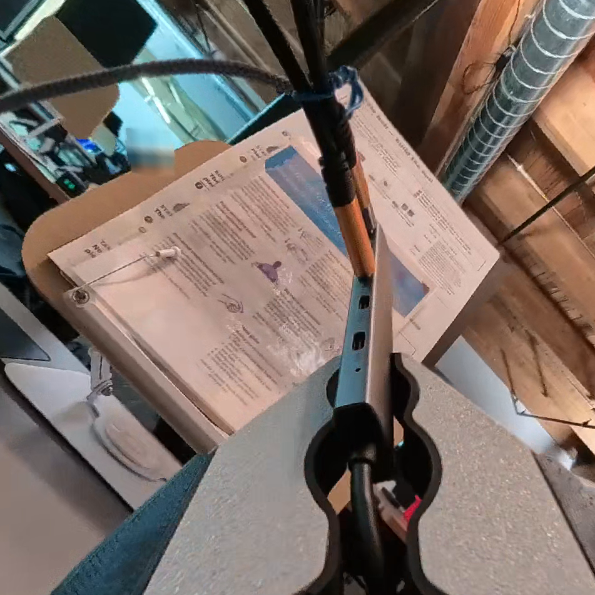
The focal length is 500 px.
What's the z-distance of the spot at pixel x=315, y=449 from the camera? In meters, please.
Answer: 0.09
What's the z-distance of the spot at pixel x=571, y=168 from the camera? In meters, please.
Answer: 3.97
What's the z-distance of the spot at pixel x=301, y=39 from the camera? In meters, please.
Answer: 0.12
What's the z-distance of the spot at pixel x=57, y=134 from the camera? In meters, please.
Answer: 2.29
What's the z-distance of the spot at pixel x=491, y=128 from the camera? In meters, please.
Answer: 3.12
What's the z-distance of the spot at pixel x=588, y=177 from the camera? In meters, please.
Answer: 3.01
